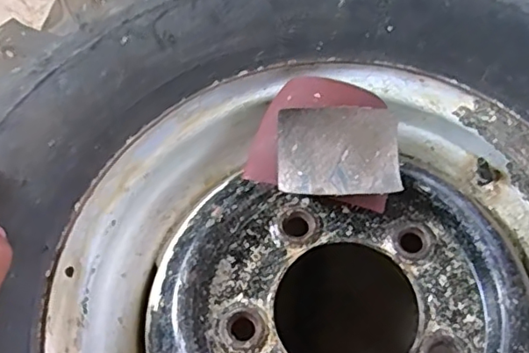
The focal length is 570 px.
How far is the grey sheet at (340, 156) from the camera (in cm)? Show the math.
Opposite edges: (277, 151), (398, 151)
Real size ≈ 9.9 cm
Apparent size = 398 - 277 = 121 px
Depth = focal length · real size / apparent size = 570 · 9.9 / 121 = 46.6 cm
